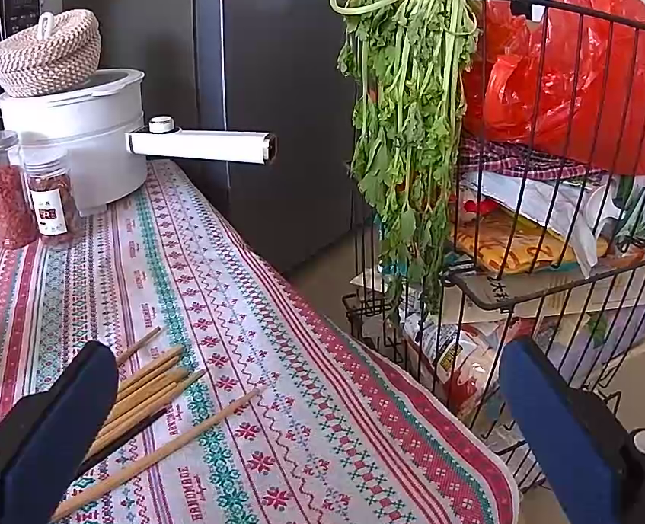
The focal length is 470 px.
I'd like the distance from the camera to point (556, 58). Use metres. Approx. 0.252 metres.
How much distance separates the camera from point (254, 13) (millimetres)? Approx. 694 millimetres.
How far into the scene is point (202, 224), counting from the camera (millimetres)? Approx. 596 millimetres.
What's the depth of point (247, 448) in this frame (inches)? Approx. 11.3 inches.
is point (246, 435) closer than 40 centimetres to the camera Yes.
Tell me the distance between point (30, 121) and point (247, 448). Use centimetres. Approx. 50.6 centimetres.
